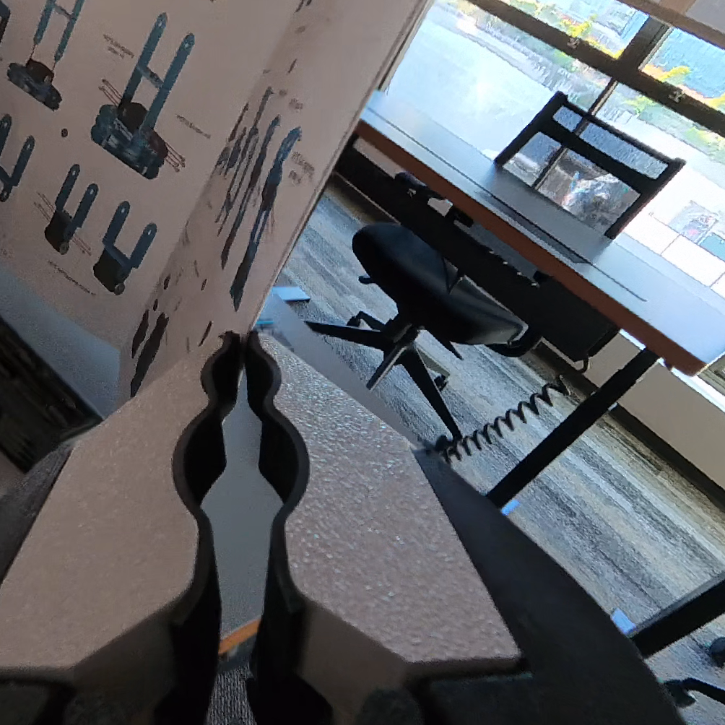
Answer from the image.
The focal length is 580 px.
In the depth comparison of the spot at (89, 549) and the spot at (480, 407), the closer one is the spot at (89, 549).
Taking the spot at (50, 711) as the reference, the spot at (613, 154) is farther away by 1.83 m.
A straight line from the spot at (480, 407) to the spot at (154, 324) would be 2.19 m long.
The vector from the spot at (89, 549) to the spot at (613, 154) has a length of 2.04 m.
